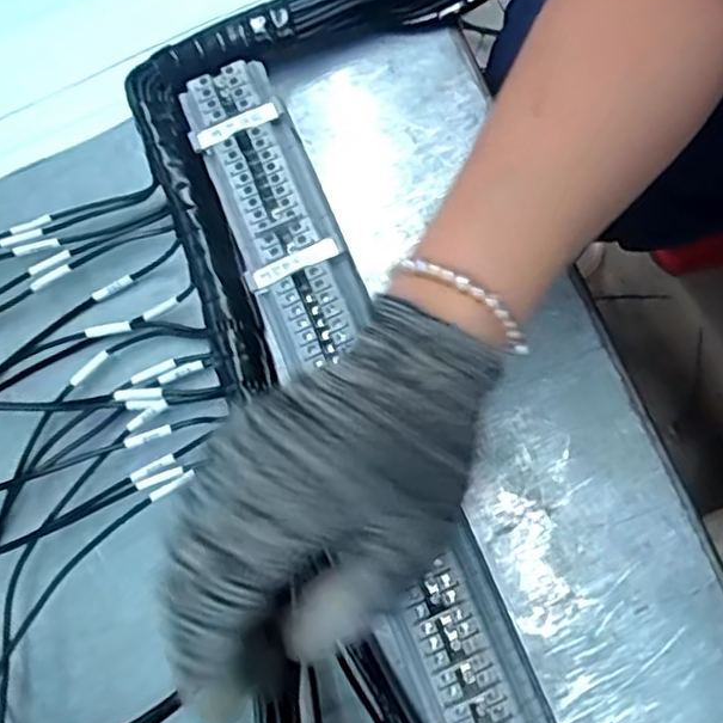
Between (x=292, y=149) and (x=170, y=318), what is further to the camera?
(x=170, y=318)

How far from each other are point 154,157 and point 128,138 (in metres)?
0.05

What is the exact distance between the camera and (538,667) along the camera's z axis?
338 millimetres

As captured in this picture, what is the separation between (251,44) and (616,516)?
0.29 m

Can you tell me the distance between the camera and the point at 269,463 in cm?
23.0

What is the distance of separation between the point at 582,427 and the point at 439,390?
13.0 centimetres

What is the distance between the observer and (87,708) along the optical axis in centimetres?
37.3

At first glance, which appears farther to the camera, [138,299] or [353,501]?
[138,299]

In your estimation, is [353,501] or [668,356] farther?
[668,356]

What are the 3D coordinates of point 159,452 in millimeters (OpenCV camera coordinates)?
(-91, 40, 362)

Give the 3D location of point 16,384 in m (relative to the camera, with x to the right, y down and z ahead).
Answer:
(-0.169, 0.008, 0.394)

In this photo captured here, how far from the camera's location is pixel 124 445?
1.188 ft

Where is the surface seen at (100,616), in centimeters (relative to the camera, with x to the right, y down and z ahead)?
(-11.7, 11.4, 37.4)

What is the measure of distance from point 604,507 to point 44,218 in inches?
12.19

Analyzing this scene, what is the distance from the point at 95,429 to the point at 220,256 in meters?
0.10

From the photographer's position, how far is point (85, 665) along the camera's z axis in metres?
0.38

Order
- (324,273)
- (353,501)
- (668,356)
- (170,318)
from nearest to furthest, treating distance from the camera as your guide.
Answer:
(353,501) < (324,273) < (170,318) < (668,356)

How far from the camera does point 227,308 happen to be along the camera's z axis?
34.9 cm

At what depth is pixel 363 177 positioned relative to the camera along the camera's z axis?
37.6 centimetres

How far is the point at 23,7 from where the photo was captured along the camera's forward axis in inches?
16.46

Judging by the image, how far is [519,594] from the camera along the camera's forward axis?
341mm

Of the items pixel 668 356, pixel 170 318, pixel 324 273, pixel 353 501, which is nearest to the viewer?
pixel 353 501

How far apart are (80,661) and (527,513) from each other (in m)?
0.22
